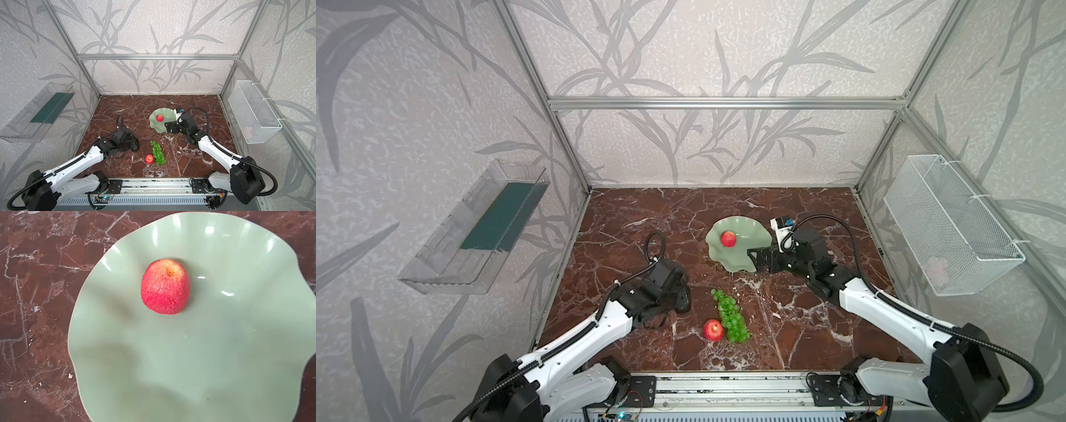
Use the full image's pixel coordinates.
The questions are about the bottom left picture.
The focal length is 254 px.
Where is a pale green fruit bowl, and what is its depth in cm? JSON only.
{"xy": [179, 371], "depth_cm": 26.4}
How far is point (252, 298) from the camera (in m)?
0.26
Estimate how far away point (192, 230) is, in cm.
28.6
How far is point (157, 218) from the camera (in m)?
0.39
